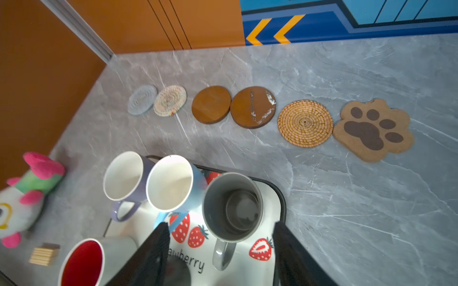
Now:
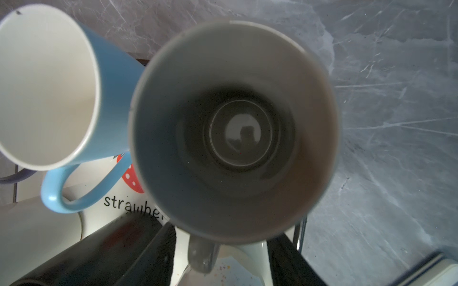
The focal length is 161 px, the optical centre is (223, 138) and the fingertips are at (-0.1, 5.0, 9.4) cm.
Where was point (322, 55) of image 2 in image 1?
[287, 172]
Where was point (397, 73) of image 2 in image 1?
[326, 186]
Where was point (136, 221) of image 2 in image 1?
[172, 262]
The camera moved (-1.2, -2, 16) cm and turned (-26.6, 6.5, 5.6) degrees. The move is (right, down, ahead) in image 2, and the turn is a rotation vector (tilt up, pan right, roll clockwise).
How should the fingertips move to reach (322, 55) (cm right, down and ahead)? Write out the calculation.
Match in image 1: (287, 172)
Lens distortion: small
Corrected for the turn = (287, 172) rotated by (26.6, -6.5, -5.6) degrees = (267, 90)
Disparity in x = 267 - 322 = -55 px
Pixels from centre = 267 - 223 = 44 px
Depth = (focal length * move right - pixels from centre * move ahead) / disparity = (161 * (-1.2) - 44 * 16) / (-55) = (-193.2 - 704) / (-55) = -897.2 / (-55) = 16.3 cm
Right of the camera ~ 10.1 cm
Down from the camera ~ -7.9 cm
Offset = (right, down, depth) - fingertips = (10.1, -7.9, 16.3) - (-0.1, 5.0, 9.4) = (10.2, -12.9, 6.9) cm
Would closing now pinch that exact spot? no
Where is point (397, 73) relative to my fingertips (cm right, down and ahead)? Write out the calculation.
Match in image 1: (326, 186)
Lens distortion: small
Corrected for the turn = (326, 186) rotated by (26.6, -6.5, -5.6) degrees = (301, 100)
Disparity in x = 301 - 397 = -96 px
Pixels from centre = 301 - 223 = 78 px
Depth = (focal length * move right - pixels from centre * move ahead) / disparity = (161 * (-1.2) - 78 * 16) / (-96) = (-193.2 - 1248) / (-96) = -1441.2 / (-96) = 15.0 cm
Right of the camera ~ 16.3 cm
Down from the camera ~ -5.7 cm
Offset = (right, down, depth) - fingertips = (16.3, -5.7, 15.0) - (-0.1, 5.0, 9.4) = (16.4, -10.7, 5.6) cm
Would closing now pinch that exact spot? no
